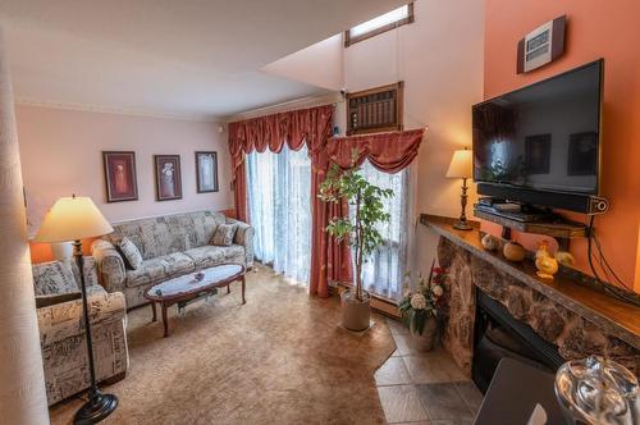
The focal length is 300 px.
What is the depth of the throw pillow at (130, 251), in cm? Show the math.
Endpoints: (122, 238), (140, 267)
Actual span ≈ 39.9 cm
Span in the image = √((140 - 122)² + (267 - 238)²) = 34 px
Distance = focal length · actual span / span in the image = 300 · 39.9 / 34 = 352.1 cm
